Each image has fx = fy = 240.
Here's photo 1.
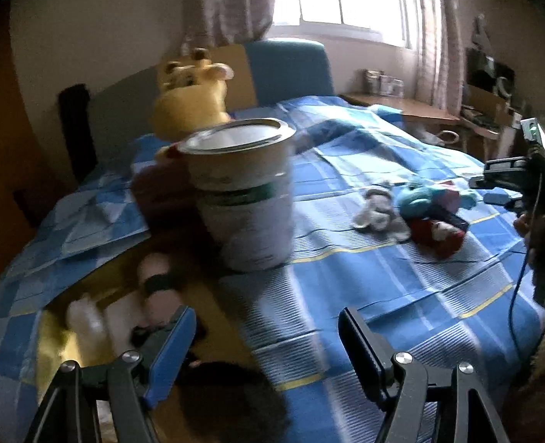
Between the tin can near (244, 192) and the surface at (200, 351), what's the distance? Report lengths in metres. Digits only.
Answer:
0.173
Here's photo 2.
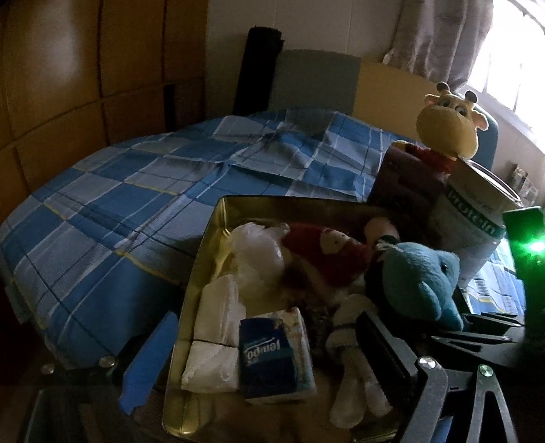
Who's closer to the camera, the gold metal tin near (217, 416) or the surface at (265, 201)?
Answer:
gold metal tin near (217, 416)
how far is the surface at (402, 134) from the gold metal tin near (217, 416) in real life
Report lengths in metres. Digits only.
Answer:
1.079
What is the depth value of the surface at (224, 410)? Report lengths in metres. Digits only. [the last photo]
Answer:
0.141
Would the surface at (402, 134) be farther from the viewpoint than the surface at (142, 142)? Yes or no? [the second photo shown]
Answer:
Yes.
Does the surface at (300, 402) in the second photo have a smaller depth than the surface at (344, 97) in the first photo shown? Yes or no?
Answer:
Yes.
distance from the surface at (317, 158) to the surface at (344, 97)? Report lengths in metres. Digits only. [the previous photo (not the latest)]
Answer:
0.869
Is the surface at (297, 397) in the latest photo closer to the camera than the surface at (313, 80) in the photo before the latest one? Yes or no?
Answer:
Yes.
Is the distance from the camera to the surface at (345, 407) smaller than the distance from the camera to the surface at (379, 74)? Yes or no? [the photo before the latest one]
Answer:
Yes.
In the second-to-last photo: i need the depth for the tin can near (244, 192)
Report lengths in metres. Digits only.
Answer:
0.232
